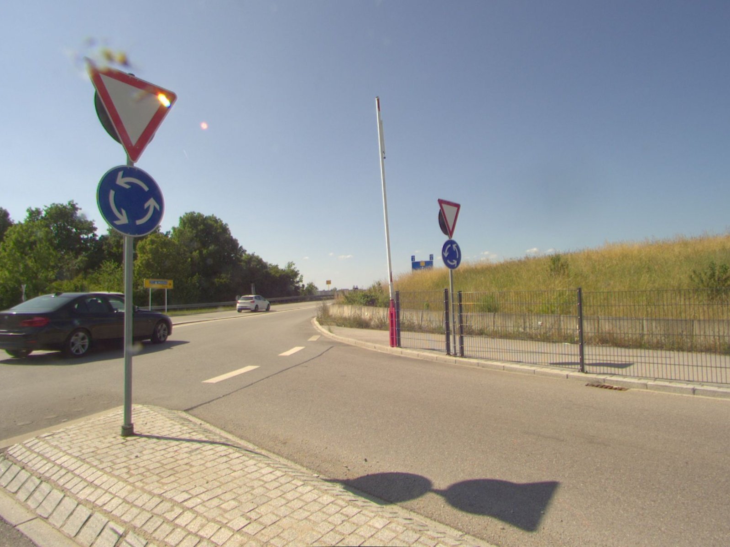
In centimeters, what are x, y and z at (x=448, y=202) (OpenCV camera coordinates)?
(168, -138, 905)

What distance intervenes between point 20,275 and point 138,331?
127ft

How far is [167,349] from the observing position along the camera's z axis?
36.5 ft

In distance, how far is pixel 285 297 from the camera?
63.0 m

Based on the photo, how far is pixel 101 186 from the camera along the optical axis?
12.0 ft

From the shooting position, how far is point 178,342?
12.7m

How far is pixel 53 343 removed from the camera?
925 centimetres

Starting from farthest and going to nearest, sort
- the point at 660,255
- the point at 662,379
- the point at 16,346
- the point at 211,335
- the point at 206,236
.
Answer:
the point at 206,236 > the point at 660,255 > the point at 211,335 > the point at 16,346 > the point at 662,379

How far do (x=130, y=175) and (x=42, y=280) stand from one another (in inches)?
1762

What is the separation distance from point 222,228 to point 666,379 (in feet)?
217

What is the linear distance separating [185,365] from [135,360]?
155 centimetres

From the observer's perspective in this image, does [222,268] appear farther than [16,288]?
Yes

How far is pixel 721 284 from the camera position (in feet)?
44.1

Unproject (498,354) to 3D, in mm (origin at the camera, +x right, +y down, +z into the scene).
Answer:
(2925, 1712, 9839)

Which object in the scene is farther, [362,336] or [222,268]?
[222,268]

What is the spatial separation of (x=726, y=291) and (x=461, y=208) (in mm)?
9613

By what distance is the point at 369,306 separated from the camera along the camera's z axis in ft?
70.1

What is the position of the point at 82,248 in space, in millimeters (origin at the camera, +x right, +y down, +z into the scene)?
(-38351, -3253, 60316)

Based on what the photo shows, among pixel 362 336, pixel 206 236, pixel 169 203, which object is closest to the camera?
pixel 169 203

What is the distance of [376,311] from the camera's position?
18383 mm

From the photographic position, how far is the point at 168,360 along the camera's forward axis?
30.1 feet

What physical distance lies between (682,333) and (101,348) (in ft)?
46.8

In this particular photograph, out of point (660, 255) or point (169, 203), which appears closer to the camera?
point (169, 203)
